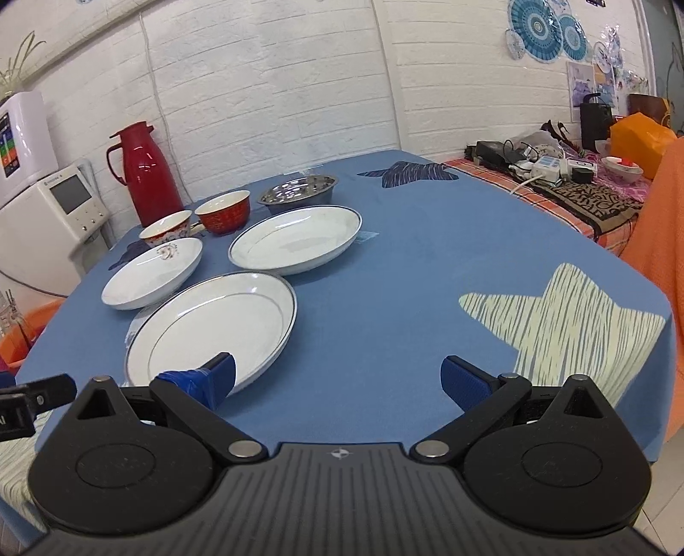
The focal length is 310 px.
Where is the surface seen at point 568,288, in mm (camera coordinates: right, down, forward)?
(225, 10, 258)

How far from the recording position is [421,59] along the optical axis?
0.809 m

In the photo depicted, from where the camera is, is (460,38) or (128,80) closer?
(128,80)

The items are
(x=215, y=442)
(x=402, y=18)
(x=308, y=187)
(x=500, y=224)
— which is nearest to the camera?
(x=215, y=442)

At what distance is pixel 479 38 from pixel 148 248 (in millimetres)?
1188

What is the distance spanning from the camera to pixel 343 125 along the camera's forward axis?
0.879 meters

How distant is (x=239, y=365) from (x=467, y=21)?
3.879 feet

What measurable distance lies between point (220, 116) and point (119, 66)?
39.4cm

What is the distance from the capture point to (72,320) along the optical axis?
40.6cm

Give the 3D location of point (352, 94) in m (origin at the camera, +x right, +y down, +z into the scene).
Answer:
(0.034, -0.545, 0.835)

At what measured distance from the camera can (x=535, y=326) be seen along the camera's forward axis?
0.230 metres

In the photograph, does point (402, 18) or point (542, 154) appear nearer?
point (402, 18)

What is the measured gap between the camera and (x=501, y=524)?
1.34 inches

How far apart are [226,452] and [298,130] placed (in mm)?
935

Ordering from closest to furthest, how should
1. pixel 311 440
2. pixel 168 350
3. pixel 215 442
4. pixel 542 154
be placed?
pixel 215 442 → pixel 311 440 → pixel 168 350 → pixel 542 154

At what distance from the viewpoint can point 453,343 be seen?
0.241m

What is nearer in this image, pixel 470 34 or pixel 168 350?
pixel 168 350

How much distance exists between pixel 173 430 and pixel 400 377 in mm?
191

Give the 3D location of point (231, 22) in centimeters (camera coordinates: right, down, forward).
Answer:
(-31.1, -72.8, 64.7)

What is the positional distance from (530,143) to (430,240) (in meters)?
0.795

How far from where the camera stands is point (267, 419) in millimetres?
212

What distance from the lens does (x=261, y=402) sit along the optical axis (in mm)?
226

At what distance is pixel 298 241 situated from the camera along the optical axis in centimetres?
44.3
